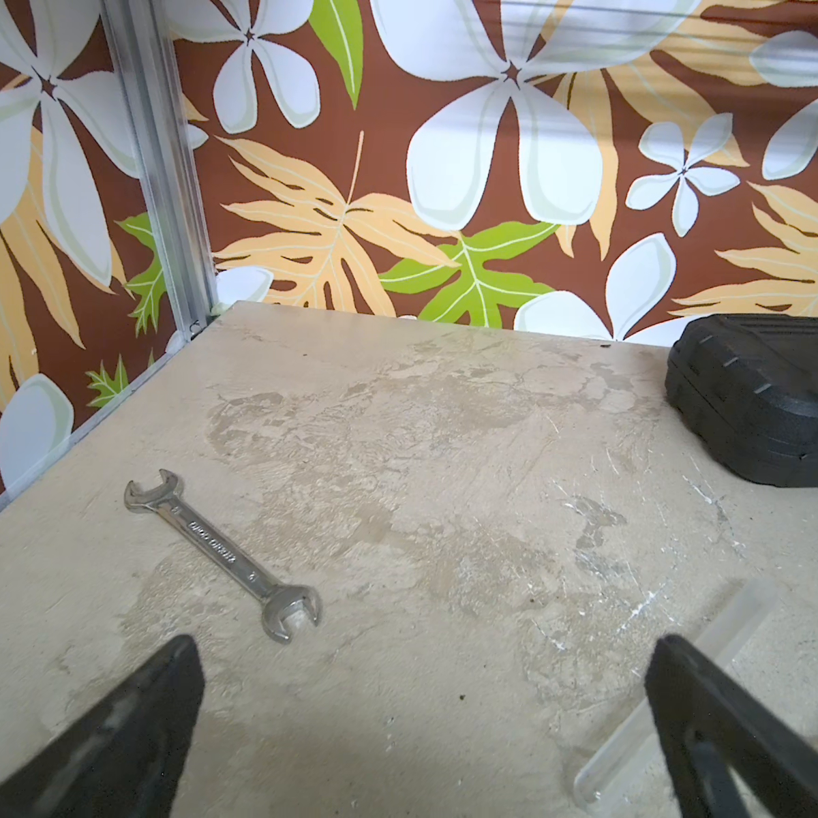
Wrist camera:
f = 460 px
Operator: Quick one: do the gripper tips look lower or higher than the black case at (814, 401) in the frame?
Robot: lower
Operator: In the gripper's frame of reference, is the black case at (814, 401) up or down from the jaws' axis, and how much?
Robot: 4.1 centimeters down
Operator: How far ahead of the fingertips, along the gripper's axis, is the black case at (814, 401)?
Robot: ~19.4 centimeters
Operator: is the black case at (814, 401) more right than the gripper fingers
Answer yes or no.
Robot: yes
